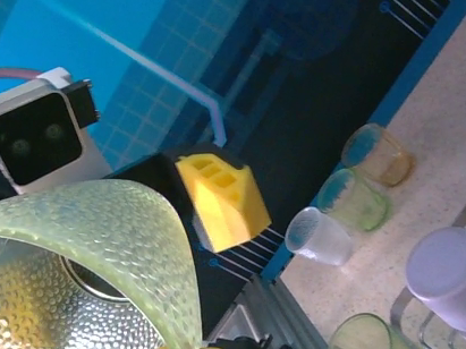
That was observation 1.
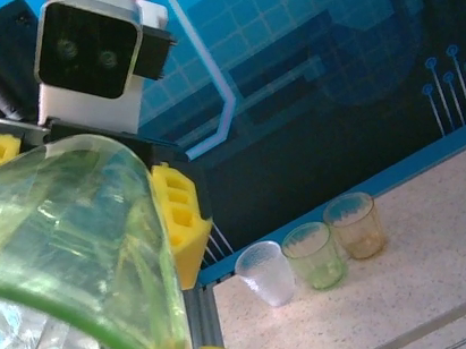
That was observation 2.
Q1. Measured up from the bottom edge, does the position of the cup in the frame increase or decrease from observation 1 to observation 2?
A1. decrease

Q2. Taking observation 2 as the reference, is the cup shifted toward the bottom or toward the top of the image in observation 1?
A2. toward the top

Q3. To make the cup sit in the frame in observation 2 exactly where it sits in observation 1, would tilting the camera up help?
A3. no

